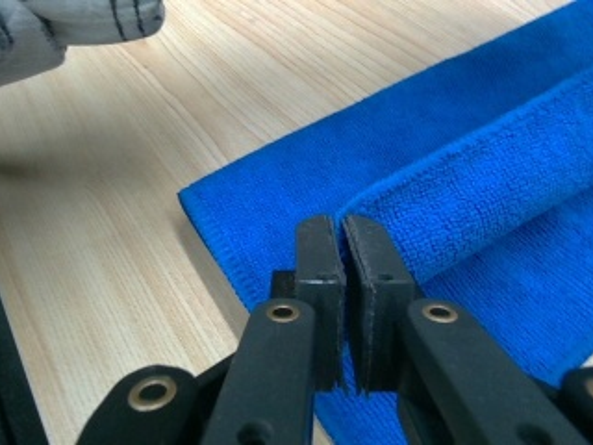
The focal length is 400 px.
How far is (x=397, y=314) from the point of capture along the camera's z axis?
0.074 m

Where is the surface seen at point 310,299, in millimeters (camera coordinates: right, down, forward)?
(3, 14, 75)

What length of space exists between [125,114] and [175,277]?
0.116 meters

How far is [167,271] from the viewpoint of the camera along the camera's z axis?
17.4cm

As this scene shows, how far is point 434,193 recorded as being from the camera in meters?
0.116

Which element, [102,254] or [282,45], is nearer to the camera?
[102,254]

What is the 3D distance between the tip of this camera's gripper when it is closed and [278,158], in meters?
0.091

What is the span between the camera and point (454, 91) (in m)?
0.215

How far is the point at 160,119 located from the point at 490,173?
178 millimetres

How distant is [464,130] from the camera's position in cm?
20.1

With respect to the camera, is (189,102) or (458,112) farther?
(189,102)

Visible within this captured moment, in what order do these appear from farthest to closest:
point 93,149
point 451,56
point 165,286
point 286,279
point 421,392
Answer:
point 451,56 > point 93,149 > point 165,286 > point 286,279 > point 421,392

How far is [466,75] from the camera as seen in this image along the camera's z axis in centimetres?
22.1

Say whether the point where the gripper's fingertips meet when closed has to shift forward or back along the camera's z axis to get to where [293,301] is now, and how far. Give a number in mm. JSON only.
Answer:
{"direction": "back", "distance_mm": 40}

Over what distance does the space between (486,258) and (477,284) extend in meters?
0.013

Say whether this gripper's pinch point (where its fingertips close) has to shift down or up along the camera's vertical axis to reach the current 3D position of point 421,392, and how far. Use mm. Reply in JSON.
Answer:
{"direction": "down", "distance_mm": 20}

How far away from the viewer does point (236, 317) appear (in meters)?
0.160

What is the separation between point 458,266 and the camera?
16.3cm

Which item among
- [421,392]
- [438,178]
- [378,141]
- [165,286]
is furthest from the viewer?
[378,141]

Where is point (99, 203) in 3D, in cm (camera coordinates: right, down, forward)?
(-9.7, -1.0, 19.8)

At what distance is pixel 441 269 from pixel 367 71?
0.516ft

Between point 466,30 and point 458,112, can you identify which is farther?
point 466,30

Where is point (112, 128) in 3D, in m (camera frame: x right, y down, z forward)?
(-0.104, -0.053, 0.228)

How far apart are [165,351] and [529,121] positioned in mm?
153

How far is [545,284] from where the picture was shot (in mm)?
157

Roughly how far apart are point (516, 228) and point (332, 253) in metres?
0.121

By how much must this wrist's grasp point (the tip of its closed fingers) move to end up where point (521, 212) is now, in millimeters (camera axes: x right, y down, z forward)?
(66, -10, 23)
